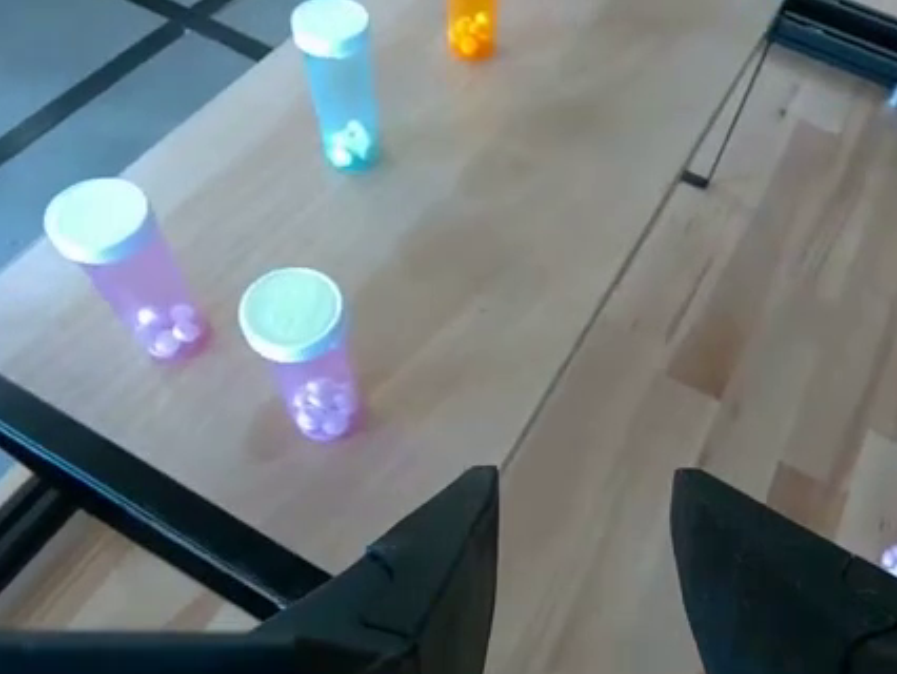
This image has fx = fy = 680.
Prompt: Suppose the frame gets spun around a half turn. Would the pink bottle at pixel (102, 230) then be to the left or right of the white cap at pixel (293, 325)?
1) right
2) left
Response: 1

Prompt: If a box is put right beside the white cap at pixel (293, 325) on its right-hand side in the picture, is it horizontally closer to the pink bottle at pixel (102, 230) than the white cap at pixel (293, 325) is?
1) yes
2) no
Response: 2

